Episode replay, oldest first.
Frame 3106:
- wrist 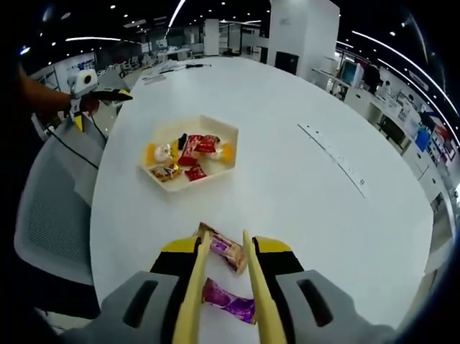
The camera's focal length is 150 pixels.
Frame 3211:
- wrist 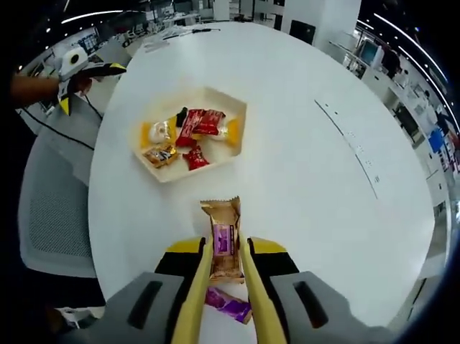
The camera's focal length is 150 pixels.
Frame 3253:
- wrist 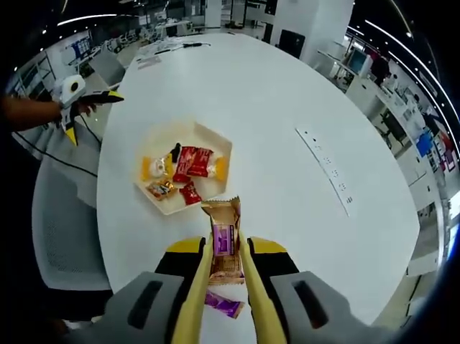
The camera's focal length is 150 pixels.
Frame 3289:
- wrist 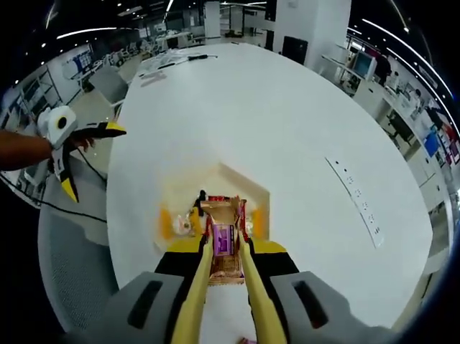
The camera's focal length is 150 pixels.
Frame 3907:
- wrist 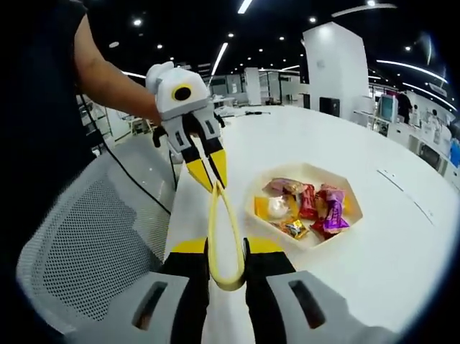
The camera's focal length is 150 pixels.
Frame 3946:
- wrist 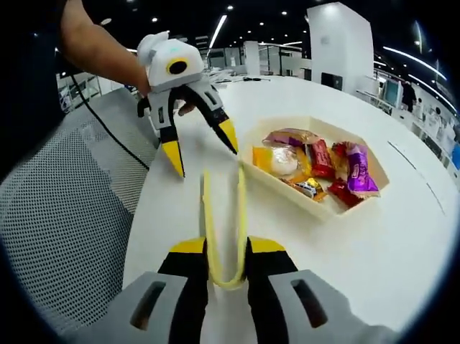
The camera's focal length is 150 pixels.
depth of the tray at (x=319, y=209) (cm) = 10.9
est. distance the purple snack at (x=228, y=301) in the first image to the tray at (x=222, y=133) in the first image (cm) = 32.0
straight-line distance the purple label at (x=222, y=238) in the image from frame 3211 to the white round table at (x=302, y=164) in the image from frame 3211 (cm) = 19.0
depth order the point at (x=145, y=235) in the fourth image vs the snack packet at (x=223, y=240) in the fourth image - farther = point at (x=145, y=235) in the fourth image
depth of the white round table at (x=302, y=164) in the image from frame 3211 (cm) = 23.8
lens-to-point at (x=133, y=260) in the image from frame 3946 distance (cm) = 10.9
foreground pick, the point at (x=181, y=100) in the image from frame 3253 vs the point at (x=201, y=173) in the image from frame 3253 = point at (x=201, y=173) in the image from frame 3253
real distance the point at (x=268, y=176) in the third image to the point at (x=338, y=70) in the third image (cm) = 349.5
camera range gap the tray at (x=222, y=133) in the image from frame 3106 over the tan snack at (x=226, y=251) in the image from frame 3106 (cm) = 16.2
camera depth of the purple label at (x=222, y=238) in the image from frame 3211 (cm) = 12.1
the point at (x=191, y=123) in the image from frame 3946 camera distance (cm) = 35.4
